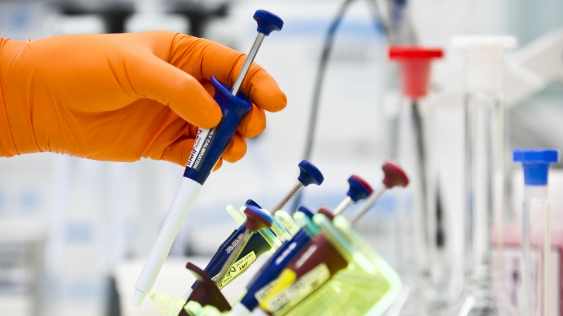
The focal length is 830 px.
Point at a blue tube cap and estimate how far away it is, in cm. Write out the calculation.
Location: (536, 163)
Edges: (522, 166), (558, 159)
Size in the image = √((558 - 522)² + (166 - 159)²) = 37 px
Physical size ≈ 2.5 cm
Distance from the camera = focal length × physical size / size in the image = 830 × 2.5 / 37 = 56.1 cm
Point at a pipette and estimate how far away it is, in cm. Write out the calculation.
Location: (204, 158)
Edges: (134, 305), (271, 14)
Size in the image = √((271 - 134)² + (305 - 14)²) = 322 px
Physical size ≈ 20.2 cm
Distance from the camera = focal length × physical size / size in the image = 830 × 20.2 / 322 = 52.1 cm
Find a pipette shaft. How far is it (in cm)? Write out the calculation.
Location: (248, 62)
Edges: (232, 94), (262, 33)
Size in the image = √((262 - 232)² + (94 - 33)²) = 68 px
Physical size ≈ 4.3 cm
Distance from the camera = focal length × physical size / size in the image = 830 × 4.3 / 68 = 52.5 cm
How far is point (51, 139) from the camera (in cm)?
62.6
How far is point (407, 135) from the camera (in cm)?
75.7
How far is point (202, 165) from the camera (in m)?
0.52
